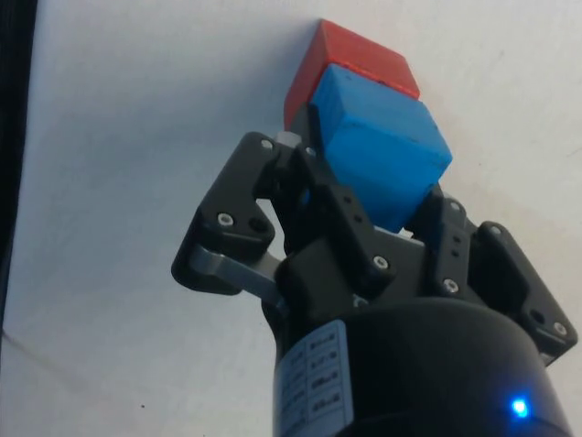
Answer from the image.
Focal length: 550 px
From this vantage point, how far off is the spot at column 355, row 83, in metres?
about 0.238 m
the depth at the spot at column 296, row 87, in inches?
about 11.4 in
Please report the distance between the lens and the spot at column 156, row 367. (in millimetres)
about 449 mm
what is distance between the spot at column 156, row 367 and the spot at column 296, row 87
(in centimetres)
about 27.0 cm
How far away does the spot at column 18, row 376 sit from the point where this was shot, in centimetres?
about 45.5 cm
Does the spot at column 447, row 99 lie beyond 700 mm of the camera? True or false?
false
